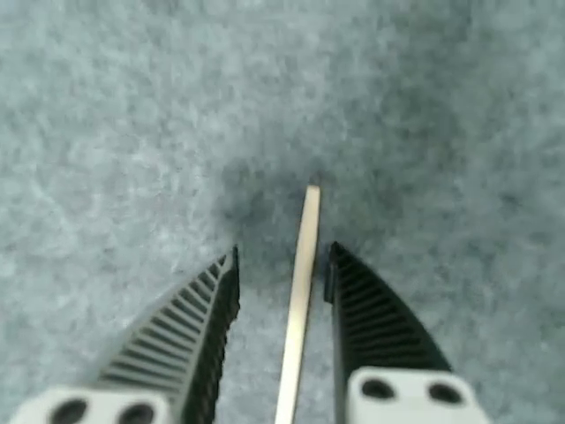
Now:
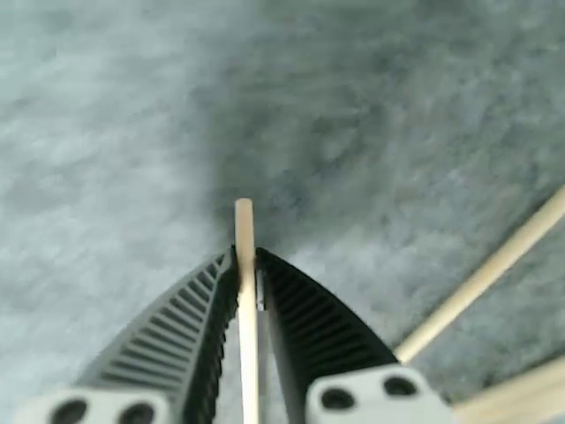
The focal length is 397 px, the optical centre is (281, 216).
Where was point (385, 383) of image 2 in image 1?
on the gripper
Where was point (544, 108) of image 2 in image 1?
out of view
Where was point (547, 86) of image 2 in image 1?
out of view
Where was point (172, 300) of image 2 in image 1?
on the gripper
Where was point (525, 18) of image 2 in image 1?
out of view
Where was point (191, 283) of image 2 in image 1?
on the gripper
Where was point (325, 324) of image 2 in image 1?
on the gripper
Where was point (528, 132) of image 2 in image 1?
out of view
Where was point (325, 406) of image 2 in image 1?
on the gripper
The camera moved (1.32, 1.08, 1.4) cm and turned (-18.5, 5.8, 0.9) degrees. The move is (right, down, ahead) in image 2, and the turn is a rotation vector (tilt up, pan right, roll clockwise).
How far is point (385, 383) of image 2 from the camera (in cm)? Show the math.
In image 1: it moves with the camera, so can't triangulate
Estimated depth ~ 7.5 cm
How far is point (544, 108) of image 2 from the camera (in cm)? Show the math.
In image 1: out of view, so can't triangulate
Estimated depth ~ 11.1 cm
